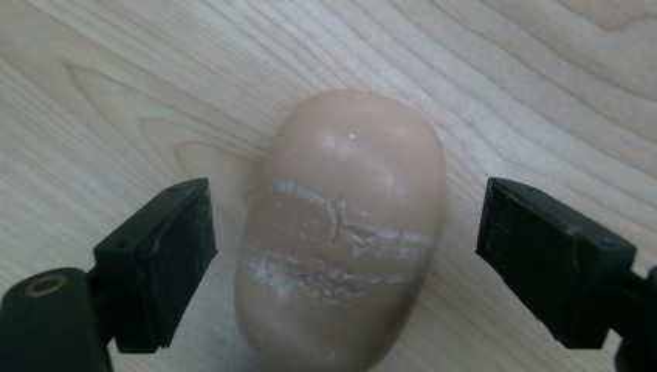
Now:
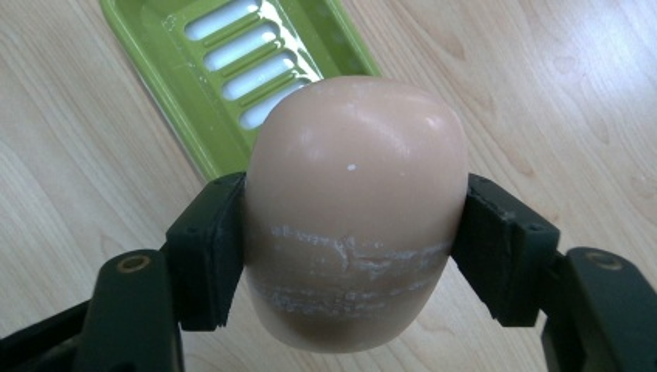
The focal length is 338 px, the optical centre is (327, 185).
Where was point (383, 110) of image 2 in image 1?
moved
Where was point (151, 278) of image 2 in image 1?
on the gripper
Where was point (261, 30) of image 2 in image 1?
out of view
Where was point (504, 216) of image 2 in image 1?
on the gripper
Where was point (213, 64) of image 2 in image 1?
out of view
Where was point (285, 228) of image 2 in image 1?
moved
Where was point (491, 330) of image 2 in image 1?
out of view
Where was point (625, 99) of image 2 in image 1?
out of view
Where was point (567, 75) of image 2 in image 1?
out of view
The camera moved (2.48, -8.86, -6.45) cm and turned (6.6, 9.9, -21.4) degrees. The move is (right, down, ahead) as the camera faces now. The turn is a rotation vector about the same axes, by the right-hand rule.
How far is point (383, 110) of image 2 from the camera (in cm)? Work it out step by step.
Same point in image 1: it moved, so can't triangulate
Depth ≈ 7.5 cm
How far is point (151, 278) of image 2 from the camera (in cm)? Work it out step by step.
Same point in image 1: it moves with the camera, so can't triangulate
Depth ≈ 6.2 cm
